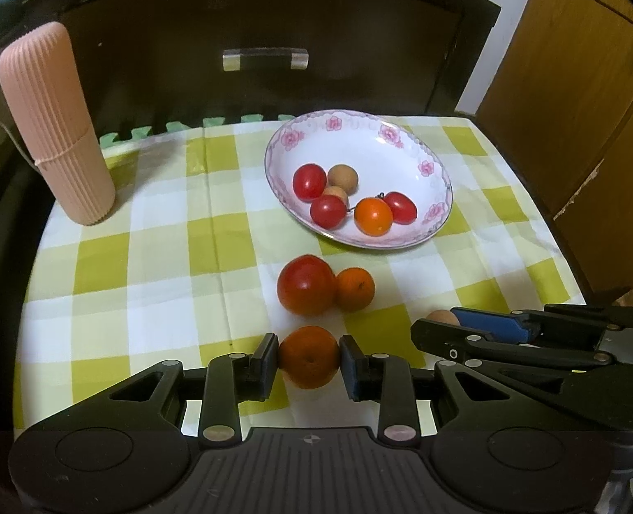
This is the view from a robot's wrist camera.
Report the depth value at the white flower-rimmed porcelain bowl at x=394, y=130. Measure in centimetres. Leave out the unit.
32.0
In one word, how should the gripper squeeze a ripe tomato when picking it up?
Gently
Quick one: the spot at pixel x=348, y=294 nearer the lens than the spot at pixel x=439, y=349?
no
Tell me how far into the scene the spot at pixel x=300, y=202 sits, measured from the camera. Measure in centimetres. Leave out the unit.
26.7
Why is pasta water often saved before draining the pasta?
To thicken the sauce
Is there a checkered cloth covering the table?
Yes, a checkered cloth covers the table.
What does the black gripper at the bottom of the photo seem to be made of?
Mostly black plastic
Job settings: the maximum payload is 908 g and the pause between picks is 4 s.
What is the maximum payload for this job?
908 g
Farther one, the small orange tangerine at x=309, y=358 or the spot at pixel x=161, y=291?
spot at pixel x=161, y=291
